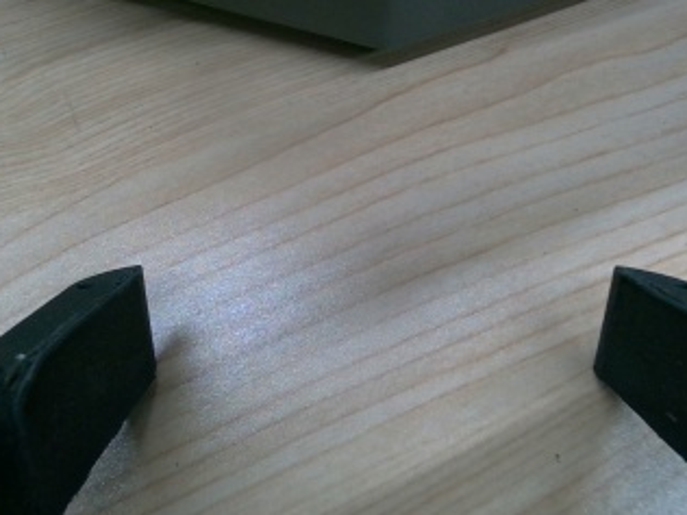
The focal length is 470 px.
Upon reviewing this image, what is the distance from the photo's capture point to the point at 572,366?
0.127m

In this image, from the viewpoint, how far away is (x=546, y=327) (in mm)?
132

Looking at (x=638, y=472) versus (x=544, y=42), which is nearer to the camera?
(x=638, y=472)

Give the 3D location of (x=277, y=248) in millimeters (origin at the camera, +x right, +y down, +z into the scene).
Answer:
(-20, -3, 142)

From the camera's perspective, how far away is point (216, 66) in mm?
175

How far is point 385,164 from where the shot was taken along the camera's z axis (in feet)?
0.516

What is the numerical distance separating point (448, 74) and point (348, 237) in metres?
0.079

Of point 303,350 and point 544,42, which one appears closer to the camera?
point 303,350

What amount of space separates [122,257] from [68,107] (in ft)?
0.227

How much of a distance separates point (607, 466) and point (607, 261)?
2.26 inches

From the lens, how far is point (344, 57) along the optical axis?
0.587ft

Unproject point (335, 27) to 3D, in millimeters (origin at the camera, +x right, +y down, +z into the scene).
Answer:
(-3, -84, 171)

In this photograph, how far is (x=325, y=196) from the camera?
0.151 metres

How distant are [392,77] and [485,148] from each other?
0.147ft

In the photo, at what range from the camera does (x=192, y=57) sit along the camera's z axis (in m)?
0.177

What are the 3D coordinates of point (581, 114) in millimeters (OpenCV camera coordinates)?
(83, -50, 167)

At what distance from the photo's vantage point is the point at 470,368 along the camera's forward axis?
0.126 m

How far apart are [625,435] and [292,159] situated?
12.3 cm

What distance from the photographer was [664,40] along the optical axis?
185mm

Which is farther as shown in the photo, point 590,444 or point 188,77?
point 188,77

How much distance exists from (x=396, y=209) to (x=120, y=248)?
8.5 cm
